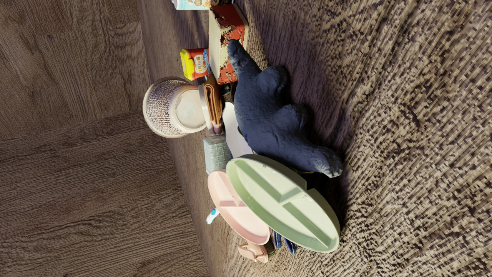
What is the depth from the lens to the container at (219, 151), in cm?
106.3
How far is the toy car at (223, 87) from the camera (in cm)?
94.7
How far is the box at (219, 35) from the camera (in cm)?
78.2
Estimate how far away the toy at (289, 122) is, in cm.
61.4
